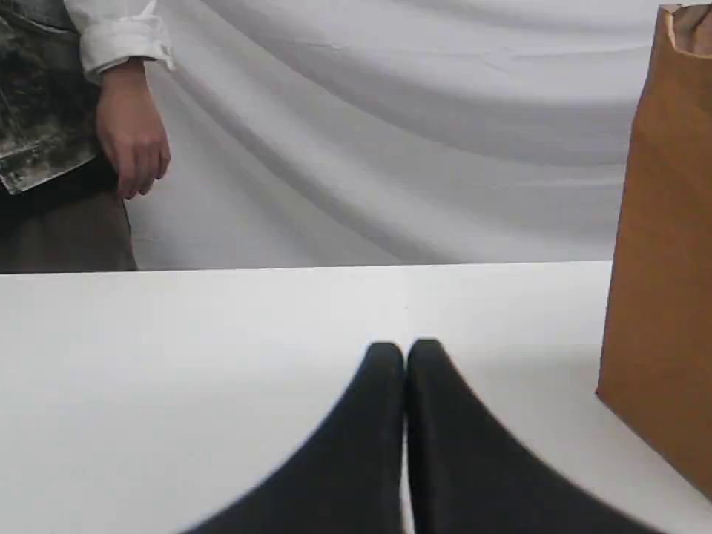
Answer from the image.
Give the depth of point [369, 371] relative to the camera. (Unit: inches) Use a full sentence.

The camera sees point [369, 371] at a depth of 4.1 in.

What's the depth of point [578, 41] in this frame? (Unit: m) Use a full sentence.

Point [578, 41] has a depth from the camera of 1.108 m.

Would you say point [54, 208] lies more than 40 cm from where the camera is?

yes

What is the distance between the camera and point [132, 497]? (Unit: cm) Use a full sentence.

Seen from the camera, point [132, 497] lies at a depth of 41.6 cm.

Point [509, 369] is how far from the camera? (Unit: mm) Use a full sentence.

In this image, the depth of point [509, 369] is roughly 522 mm.

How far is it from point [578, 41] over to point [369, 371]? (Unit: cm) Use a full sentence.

The real-world distance between point [578, 41] and point [369, 371] is approximately 114.5 cm.

